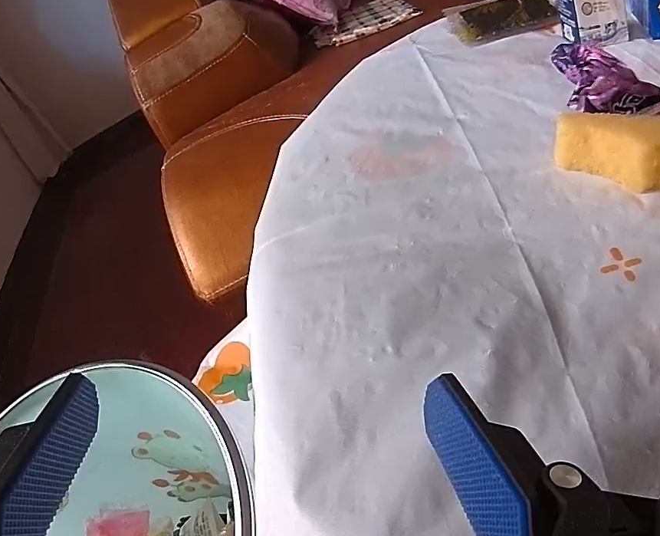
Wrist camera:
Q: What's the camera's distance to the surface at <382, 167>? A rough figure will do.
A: 275 millimeters
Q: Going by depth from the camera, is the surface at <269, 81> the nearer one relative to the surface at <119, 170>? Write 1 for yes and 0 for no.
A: 1
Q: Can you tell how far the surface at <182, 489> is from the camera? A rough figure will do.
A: 330 millimeters
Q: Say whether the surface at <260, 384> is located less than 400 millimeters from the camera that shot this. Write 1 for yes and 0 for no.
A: 1
